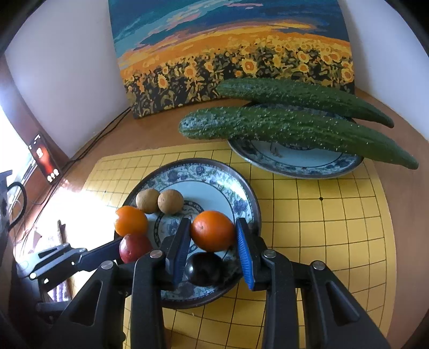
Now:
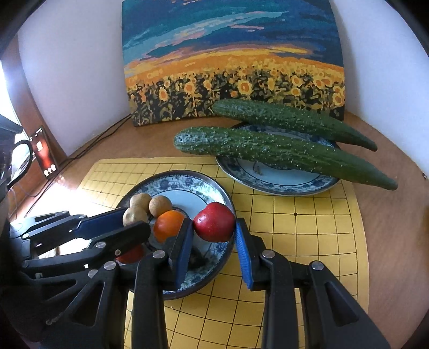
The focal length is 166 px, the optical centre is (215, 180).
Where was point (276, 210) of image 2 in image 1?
[300, 195]
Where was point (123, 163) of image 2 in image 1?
[127, 158]
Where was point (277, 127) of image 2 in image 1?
[290, 104]
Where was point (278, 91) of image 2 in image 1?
[285, 68]
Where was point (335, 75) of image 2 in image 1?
[341, 50]
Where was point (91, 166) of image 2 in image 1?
[94, 165]
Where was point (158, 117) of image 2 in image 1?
[159, 106]
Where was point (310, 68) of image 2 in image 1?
[316, 43]
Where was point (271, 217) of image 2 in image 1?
[295, 203]
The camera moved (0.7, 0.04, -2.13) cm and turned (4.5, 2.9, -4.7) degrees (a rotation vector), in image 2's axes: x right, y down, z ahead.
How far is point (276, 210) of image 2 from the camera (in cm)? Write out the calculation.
Same point in image 1: (300, 195)
Lens distortion: too large to triangulate
Estimated depth ≈ 16.5 cm
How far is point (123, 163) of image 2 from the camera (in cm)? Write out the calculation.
Same point in image 1: (127, 158)
Lens distortion: too large to triangulate
Estimated depth ≈ 26.9 cm
